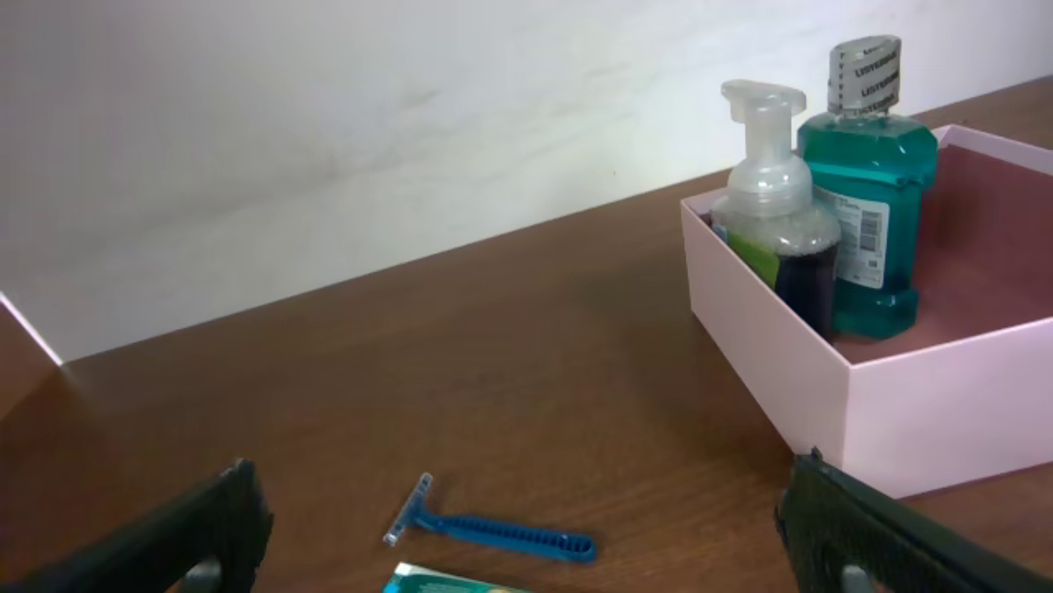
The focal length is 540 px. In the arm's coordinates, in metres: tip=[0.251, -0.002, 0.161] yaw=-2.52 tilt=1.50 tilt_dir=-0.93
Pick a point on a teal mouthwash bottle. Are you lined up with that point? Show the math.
Teal mouthwash bottle: pixel (864, 196)
Where the gripper would land if lowered straight down: below the image
Offset right in the image ~ 0.169 m
Offset up in the image ~ 0.205 m
Image right, in the arm's axes = (cos(yaw), sin(yaw)) = (cos(-2.52), sin(-2.52)) = (-0.813, -0.582)
Image up, in the arm's axes = (-sin(yaw), cos(yaw)) = (0.582, -0.813)
Move = offset right * image right + offset up * image up = 0.169 * (-0.813, -0.582) + 0.205 * (0.582, -0.813) = (-0.018, -0.265) m
New position = tip + move = (0.251, -0.002) + (-0.018, -0.265) = (0.233, -0.267) m
Length of the move = sqrt((-0.018)**2 + (-0.265)**2) = 0.266 m
Lined up (within 0.02 m)? 0.266 >= 0.02, so no
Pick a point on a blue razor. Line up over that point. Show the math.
Blue razor: pixel (492, 531)
Where the gripper would land if lowered straight down: below the image
Offset right in the image ~ -0.060 m
Offset up in the image ~ 0.118 m
Image right, in the arm's axes = (cos(yaw), sin(yaw)) = (cos(-2.52), sin(-2.52)) = (-0.813, -0.582)
Image up, in the arm's axes = (-sin(yaw), cos(yaw)) = (0.582, -0.813)
Move = offset right * image right + offset up * image up = -0.060 * (-0.813, -0.582) + 0.118 * (0.582, -0.813) = (0.117, -0.061) m
New position = tip + move = (0.251, -0.002) + (0.117, -0.061) = (0.368, -0.063) m
Length of the move = sqrt(0.117**2 + (-0.061)**2) = 0.132 m
Lined up to begin with (within 0.02 m)? 0.132 >= 0.02, so no
